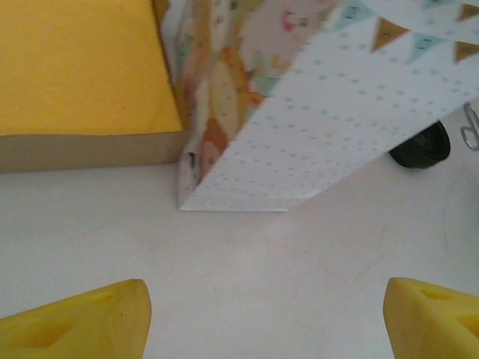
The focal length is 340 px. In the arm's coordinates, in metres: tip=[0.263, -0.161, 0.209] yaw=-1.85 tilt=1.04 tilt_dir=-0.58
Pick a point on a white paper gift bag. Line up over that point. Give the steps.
White paper gift bag: at (290, 114)
Spot straight below the gripper: (145, 338)
Offset right in the image ≈ 0.033 m
Offset up in the image ≈ 0.101 m
Image right, in the arm's axes = (cos(yaw), sin(yaw)) = (cos(-1.85), sin(-1.85)) = (-0.276, -0.961)
Image up, in the arm's axes = (-sin(yaw), cos(yaw)) = (0.961, -0.276)
Move = offset right × image right + offset up × image up = 0.033 × (-0.276, -0.961) + 0.101 × (0.961, -0.276) = (0.088, -0.060) m
Goal = tip + move = (0.263, -0.161) + (0.088, -0.060) = (0.351, -0.221) m
Distance to move = √(0.088² + (-0.060)²) = 0.107 m
Lined up to begin with (within 0.02 m)? 0.107 ≥ 0.02, so no
